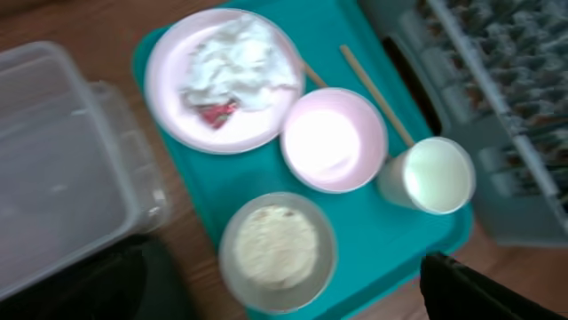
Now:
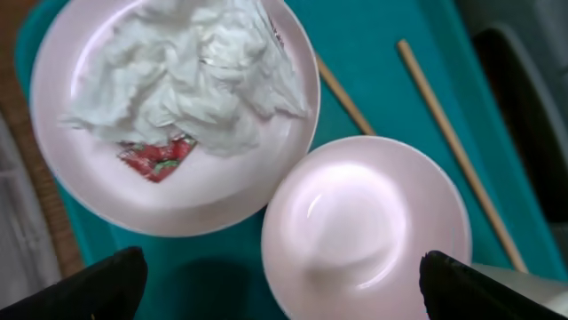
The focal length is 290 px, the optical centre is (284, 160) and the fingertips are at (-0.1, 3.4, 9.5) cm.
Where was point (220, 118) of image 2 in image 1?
[254, 87]
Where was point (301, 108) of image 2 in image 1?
[293, 83]
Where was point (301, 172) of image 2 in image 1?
[296, 113]
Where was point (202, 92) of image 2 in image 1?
[245, 73]
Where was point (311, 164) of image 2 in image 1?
[301, 106]
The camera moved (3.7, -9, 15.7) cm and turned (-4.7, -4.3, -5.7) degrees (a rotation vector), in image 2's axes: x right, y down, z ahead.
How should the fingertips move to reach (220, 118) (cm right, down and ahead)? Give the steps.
In image 1: (254, 87)
Lens distortion: small
Corrected for the turn = (254, 87) rotated by (4.7, 4.3, 5.7) degrees = (284, 60)
Parallax in x = 284 − 220 = 64 px
Pixels from centre = 284 − 284 = 0 px
Depth = (focal length × move right − pixels from centre × move ahead) / parallax = (290 × 3.7 − 0 × 15.7) / 64 = (1073 − 0) / 64 = 1073 / 64 = 16.8 cm
Right of the camera = (x − centre x) × depth / focal length = (220 − 284) × 16.8 / 290 = -3.7 cm
Down from the camera = (y − centre y) × depth / focal length = (118 − 160) × 16.8 / 290 = -2.4 cm
Offset = (right, down, depth) − fingertips = (-3.7, -2.4, 16.8) − (-0.1, 3.4, 9.5) = (-3.6, -5.8, 7.3) cm
Would the fingertips close on that exact spot? no
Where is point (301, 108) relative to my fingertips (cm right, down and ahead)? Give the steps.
In image 1: (293, 83)
Lens distortion: small
Corrected for the turn = (293, 83) rotated by (4.7, 4.3, 5.7) degrees = (324, 59)
Parallax in y = 59 − 108 = -49 px
Pixels from centre = 59 − 160 = -101 px
Depth = (focal length × move down − pixels from centre × move ahead) / parallax = (290 × (-9) − (-101) × 15.7) / (-49) = (-2610 − (-1585.7)) / (-49) = -1024.3 / (-49) = 20.9 cm
Right of the camera = (x − centre x) × depth / focal length = (301 − 284) × 20.9 / 290 = 1.2 cm
Down from the camera = (y − centre y) × depth / focal length = (108 − 160) × 20.9 / 290 = -3.7 cm
Offset = (right, down, depth) − fingertips = (1.2, -3.7, 20.9) − (-0.1, 3.4, 9.5) = (1.3, -7.1, 11.4) cm
Would the fingertips close on that exact spot? no
